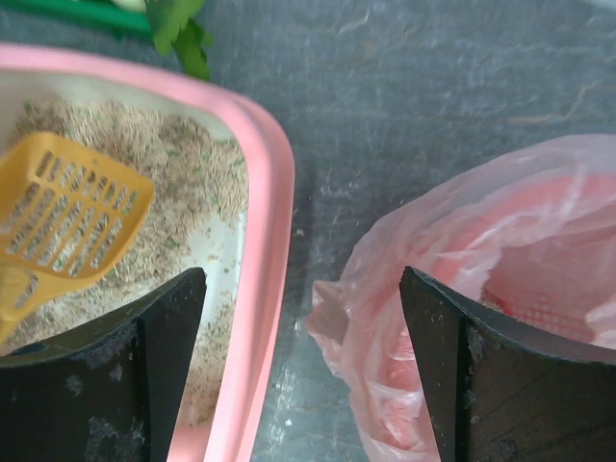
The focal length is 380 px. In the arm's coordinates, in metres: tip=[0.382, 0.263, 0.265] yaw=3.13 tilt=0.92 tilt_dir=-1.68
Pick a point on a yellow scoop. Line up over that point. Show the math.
Yellow scoop: at (73, 206)
Going straight down, the gripper lands at: (278, 261)
Error right in the picture ~ -0.155 m
Error up in the picture ~ 0.044 m
Picture right, in the arm's axes = (cos(yaw), sin(yaw)) = (cos(3.13), sin(3.13)) = (-1.000, 0.012)
Picture up, in the arm's axes = (-sin(yaw), cos(yaw)) = (-0.012, -1.000)
Move = error right * picture right + error up * picture up = -0.155 * (-1.000, 0.012) + 0.044 * (-0.012, -1.000) = (0.154, -0.046) m
Target = tip + move = (0.382, 0.263) + (0.154, -0.046) = (0.536, 0.217) m
Distance to move = sqrt(0.154**2 + (-0.046)**2) = 0.161 m
Lined up before moving (within 0.02 m)? 0.161 >= 0.02, so no
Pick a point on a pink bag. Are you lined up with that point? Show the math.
Pink bag: at (516, 233)
Going straight down, the gripper lands at: (278, 261)
Error right in the picture ~ 0.118 m
Error up in the picture ~ 0.017 m
Picture right, in the arm's axes = (cos(yaw), sin(yaw)) = (cos(3.13), sin(3.13)) = (-1.000, 0.012)
Picture up, in the arm's axes = (-sin(yaw), cos(yaw)) = (-0.012, -1.000)
Move = error right * picture right + error up * picture up = 0.118 * (-1.000, 0.012) + 0.017 * (-0.012, -1.000) = (-0.118, -0.016) m
Target = tip + move = (0.382, 0.263) + (-0.118, -0.016) = (0.264, 0.247) m
Distance to move = sqrt((-0.118)**2 + (-0.016)**2) = 0.119 m
Lined up (within 0.02 m)? 0.119 >= 0.02, so no
